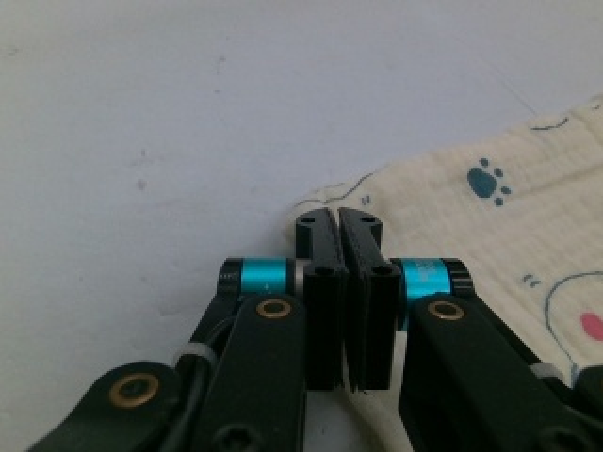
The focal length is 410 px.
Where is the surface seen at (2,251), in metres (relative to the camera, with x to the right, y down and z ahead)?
(-0.077, 0.007, 0.104)

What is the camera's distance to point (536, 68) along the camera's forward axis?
0.18 m

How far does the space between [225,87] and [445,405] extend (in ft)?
0.41

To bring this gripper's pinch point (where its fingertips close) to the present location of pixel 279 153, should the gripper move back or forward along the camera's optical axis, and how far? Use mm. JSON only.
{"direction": "forward", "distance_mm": 21}

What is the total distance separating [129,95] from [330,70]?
0.08 m

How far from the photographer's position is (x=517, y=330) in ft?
0.38

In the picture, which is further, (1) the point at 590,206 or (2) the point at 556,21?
(2) the point at 556,21

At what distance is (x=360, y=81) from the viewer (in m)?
0.16

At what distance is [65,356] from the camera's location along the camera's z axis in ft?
0.31

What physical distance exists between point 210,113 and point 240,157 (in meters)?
0.02

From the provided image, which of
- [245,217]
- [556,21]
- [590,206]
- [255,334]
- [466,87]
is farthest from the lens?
[556,21]

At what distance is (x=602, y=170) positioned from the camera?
0.15 meters

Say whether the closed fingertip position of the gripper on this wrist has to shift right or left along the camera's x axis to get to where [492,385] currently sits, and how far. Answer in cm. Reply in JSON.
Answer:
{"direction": "right", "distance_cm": 1.8}

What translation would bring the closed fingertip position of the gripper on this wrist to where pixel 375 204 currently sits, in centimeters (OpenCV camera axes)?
(1.6, -1.4, 1.6)

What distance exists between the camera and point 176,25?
0.16 metres

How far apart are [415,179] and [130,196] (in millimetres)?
90

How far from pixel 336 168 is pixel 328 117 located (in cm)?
2.3

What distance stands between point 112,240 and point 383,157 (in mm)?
90

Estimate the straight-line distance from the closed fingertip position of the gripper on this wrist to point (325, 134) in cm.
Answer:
4.8

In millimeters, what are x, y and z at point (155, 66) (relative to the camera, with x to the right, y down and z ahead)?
(-53, -58, 147)

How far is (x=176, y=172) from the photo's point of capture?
12.5 cm

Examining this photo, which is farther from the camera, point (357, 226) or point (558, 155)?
point (558, 155)

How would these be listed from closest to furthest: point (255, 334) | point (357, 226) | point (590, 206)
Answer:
point (255, 334)
point (357, 226)
point (590, 206)

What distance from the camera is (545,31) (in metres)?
0.20

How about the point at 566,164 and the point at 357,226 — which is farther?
the point at 566,164

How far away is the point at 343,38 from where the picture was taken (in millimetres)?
173

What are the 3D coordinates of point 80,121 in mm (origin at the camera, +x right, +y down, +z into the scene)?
(-71, -34, 129)
